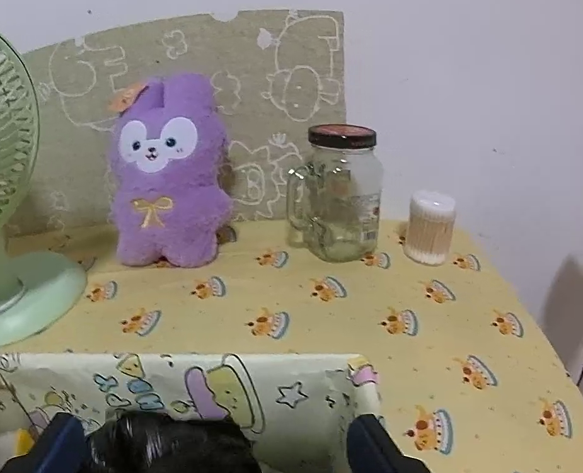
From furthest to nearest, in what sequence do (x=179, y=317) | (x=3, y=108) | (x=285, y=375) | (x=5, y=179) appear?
(x=179, y=317), (x=5, y=179), (x=3, y=108), (x=285, y=375)

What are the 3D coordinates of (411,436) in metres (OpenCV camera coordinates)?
(0.086, 0.127, 0.227)

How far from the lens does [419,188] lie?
53.0 cm

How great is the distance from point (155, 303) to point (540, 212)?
0.603 metres

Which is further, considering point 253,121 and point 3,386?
point 253,121

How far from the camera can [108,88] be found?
43.3cm

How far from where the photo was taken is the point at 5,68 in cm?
21.6

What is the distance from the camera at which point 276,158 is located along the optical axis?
19.62 inches

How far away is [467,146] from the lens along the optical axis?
0.507 metres

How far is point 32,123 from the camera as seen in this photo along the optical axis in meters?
0.252

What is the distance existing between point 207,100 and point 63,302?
273 mm

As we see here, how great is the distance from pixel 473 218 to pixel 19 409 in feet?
1.966

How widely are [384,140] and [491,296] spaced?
0.777 ft

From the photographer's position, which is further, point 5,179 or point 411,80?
point 411,80

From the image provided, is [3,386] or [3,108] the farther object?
[3,108]

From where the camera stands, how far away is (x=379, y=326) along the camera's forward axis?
0.331 metres

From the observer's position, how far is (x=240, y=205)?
0.520m

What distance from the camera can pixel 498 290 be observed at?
391 millimetres

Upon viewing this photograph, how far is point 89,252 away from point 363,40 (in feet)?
1.452

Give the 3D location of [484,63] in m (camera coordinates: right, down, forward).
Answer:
(0.276, -0.250, 0.457)

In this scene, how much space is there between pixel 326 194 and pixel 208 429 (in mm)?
295

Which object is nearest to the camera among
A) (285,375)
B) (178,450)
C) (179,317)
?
(178,450)

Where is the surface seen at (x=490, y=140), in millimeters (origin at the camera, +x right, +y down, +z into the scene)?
(293, -150, 505)
